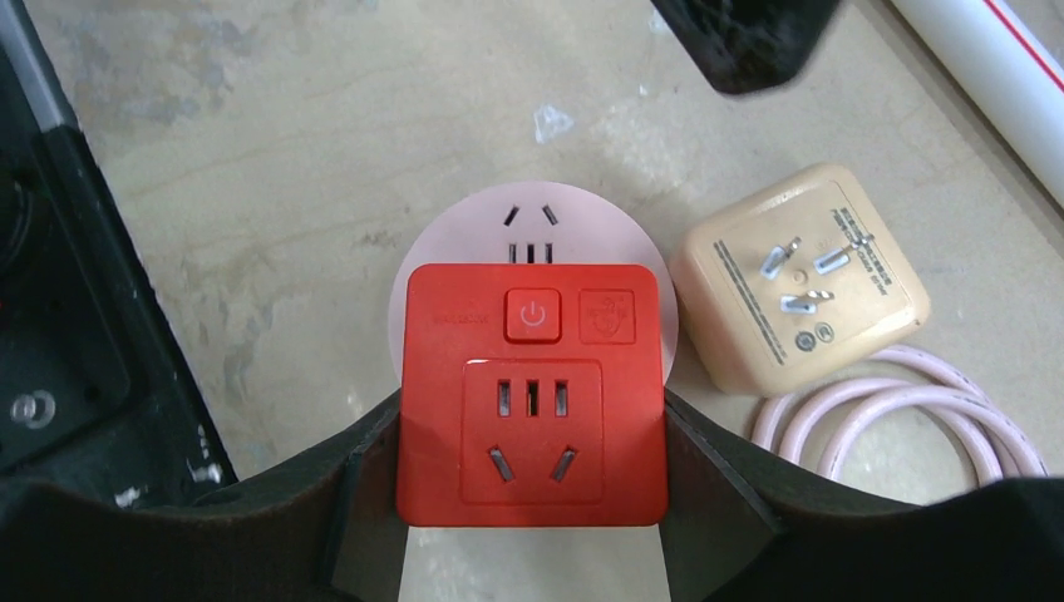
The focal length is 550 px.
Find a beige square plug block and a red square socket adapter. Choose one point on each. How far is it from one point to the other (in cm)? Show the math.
Beige square plug block: at (777, 335), depth ≈ 15.2 cm
Red square socket adapter: at (533, 401), depth ≈ 12.2 cm
Offset in the image plane ≈ 6.9 cm
Depth offset = 15.2 - 12.2 = 3.0 cm
Total distance = √(offset in the image plane² + depth offset²) = √(6.9² + 3.0²) = 7.5 cm
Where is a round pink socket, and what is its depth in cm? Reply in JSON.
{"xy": [548, 218], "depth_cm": 19.4}
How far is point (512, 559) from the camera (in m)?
0.200
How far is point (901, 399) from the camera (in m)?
0.200
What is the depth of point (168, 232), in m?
0.231
